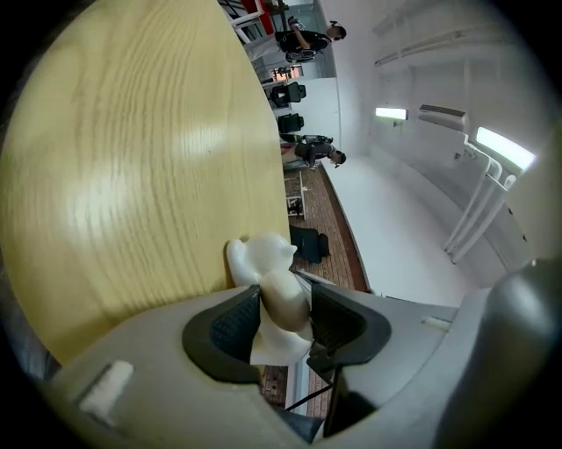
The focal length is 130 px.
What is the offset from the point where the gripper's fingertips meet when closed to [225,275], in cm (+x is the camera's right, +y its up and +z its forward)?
(-6.4, -0.1, 1.0)

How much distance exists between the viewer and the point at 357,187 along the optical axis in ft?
8.43

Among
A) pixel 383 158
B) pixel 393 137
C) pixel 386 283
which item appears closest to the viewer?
pixel 386 283

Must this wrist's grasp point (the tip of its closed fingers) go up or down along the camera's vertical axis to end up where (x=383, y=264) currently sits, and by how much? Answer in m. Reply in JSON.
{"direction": "down", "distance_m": 0.468}

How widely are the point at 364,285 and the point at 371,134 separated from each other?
4550mm

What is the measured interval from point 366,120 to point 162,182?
5.18 m

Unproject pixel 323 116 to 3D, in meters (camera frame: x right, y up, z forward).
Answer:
(1.259, 3.197, 3.297)

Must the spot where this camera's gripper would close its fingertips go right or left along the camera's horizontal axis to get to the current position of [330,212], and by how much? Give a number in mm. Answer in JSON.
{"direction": "right", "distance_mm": 878}

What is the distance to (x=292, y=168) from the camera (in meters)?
4.04

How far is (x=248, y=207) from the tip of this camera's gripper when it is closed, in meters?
0.12

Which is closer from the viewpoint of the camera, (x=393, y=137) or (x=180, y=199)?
(x=180, y=199)

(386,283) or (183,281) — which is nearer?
(183,281)

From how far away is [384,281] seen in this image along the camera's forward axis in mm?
1180

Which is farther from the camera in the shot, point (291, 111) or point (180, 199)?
point (291, 111)

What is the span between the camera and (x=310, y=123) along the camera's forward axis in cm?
348.5

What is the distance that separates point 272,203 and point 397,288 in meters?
1.67

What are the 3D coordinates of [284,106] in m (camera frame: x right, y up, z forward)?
(0.053, 3.055, 2.864)

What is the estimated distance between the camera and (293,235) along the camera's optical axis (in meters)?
1.64

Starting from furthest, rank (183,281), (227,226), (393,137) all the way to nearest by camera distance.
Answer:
(393,137)
(227,226)
(183,281)

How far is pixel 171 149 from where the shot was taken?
0.07 meters

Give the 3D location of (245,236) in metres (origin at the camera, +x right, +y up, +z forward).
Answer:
(-0.049, -0.020, 0.173)

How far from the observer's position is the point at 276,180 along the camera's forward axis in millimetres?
401

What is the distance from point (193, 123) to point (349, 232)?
7.108 ft

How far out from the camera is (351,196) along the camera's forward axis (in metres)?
2.37

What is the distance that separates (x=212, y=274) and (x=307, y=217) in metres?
2.30

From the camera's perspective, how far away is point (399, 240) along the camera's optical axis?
4.801ft

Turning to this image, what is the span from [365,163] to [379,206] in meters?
2.14
